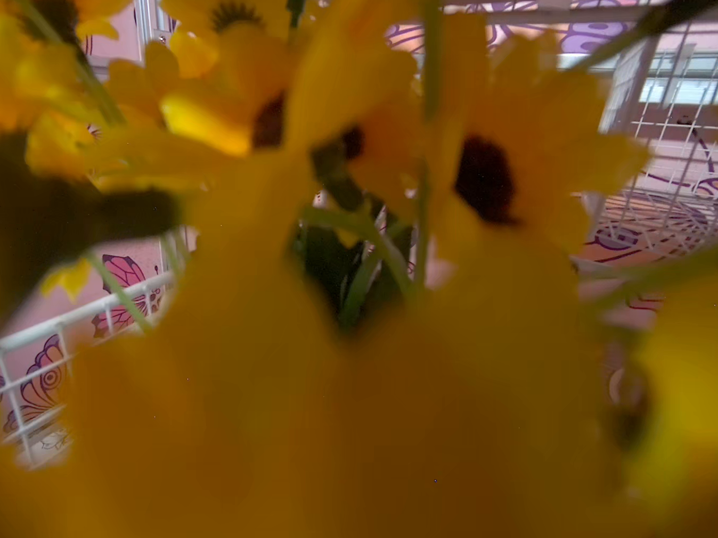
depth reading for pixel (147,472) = 44 mm
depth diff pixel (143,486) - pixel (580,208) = -31 mm
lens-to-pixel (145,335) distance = 48 mm
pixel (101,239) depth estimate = 71 mm
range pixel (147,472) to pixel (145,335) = 16 mm
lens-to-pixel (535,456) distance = 54 mm
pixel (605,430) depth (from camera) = 58 mm
